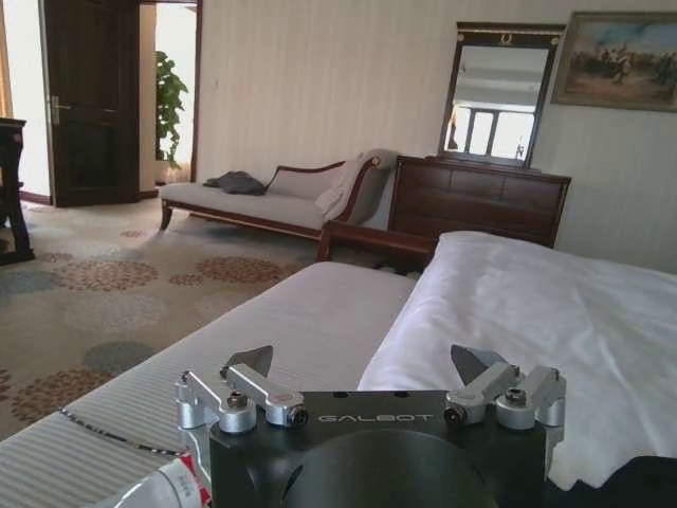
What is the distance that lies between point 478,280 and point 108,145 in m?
4.205

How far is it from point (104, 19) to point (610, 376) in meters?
4.738

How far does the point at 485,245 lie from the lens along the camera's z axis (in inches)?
54.06

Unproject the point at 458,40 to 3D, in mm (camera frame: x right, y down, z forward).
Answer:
(880, -1639, 3094)

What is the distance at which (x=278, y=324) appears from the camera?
1023 mm

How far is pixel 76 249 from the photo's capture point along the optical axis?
2.756m

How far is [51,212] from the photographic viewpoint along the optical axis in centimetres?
360.2

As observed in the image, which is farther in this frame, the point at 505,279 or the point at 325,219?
the point at 325,219

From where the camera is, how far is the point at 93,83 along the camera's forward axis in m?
3.819

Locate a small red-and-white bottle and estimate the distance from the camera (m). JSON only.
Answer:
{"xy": [160, 489], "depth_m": 0.446}

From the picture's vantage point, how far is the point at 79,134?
150.15 inches

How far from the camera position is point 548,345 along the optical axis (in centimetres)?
67.3

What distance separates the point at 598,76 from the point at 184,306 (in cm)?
311.2

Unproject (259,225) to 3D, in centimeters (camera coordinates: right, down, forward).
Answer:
(-61.9, -26.2, 319.9)

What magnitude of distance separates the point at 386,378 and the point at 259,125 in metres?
3.637

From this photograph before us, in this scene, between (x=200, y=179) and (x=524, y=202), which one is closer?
(x=524, y=202)

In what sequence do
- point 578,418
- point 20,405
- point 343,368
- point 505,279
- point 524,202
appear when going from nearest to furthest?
point 578,418 → point 343,368 → point 505,279 → point 20,405 → point 524,202

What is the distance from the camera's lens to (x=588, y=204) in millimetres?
3083
